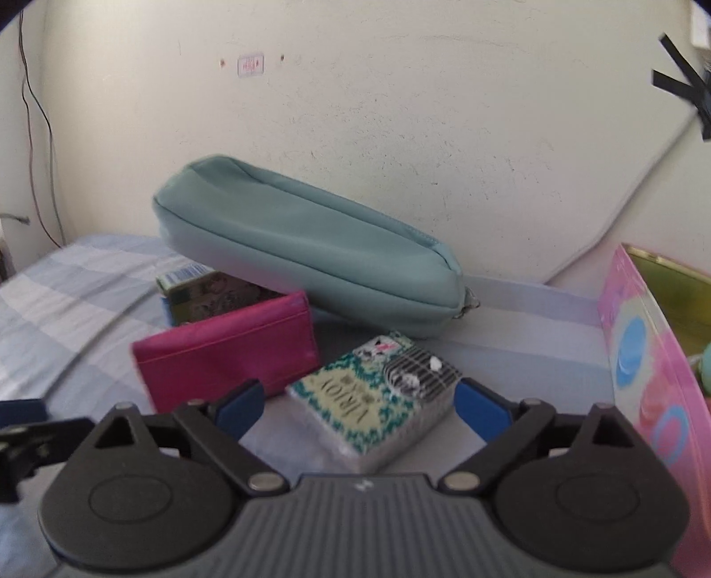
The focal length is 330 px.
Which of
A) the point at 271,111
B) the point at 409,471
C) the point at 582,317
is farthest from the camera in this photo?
the point at 271,111

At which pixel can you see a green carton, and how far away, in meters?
(209,289), 0.223 meters

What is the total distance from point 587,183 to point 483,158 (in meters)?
0.105

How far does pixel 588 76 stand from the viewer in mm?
187

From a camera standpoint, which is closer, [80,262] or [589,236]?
[589,236]

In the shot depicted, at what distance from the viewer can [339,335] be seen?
22.3cm

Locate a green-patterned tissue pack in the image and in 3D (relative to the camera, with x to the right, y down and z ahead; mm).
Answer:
(373, 400), at (4, 41, 146)

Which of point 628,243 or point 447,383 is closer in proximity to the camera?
point 447,383

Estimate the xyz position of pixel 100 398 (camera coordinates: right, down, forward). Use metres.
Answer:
(-0.168, 0.057, 0.155)

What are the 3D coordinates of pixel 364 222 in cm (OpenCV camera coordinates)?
(0.0, -6.2, 23.2)

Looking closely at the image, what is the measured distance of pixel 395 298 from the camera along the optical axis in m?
0.185

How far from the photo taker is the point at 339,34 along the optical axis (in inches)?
8.87

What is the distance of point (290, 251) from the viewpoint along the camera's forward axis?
17.7 centimetres

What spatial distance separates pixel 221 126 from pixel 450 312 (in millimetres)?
311

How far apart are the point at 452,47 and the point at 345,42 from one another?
96 mm

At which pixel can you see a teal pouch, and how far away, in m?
[311, 254], 0.181 m

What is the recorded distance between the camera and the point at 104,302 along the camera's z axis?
251 millimetres

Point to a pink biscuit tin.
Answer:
[653, 356]

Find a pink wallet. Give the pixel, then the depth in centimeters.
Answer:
(227, 351), 15.1 centimeters

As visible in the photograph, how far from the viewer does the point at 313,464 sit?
13.9 cm

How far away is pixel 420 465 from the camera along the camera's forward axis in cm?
13.9

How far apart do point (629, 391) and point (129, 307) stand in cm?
38.9
